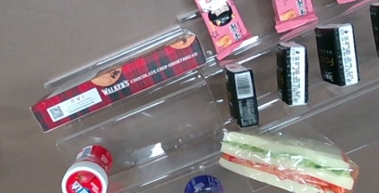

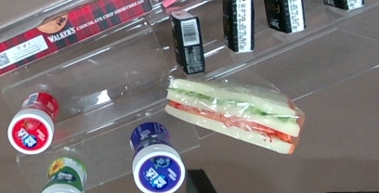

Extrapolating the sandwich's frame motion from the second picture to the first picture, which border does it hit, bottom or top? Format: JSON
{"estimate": "bottom"}

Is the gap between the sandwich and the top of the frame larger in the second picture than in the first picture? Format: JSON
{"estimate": "no"}

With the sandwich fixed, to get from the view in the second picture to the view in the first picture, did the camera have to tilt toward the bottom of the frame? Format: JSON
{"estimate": "no"}

